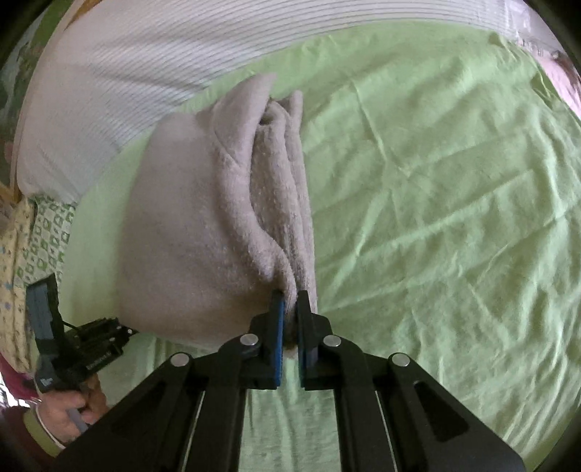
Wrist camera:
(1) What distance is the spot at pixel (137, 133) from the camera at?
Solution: About 0.330 meters.
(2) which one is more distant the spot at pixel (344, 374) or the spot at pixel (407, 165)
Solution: The spot at pixel (407, 165).
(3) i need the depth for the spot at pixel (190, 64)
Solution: About 0.241 meters.
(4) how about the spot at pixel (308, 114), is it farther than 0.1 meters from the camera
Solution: Yes.
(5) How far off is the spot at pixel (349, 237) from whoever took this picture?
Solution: About 0.135 meters.
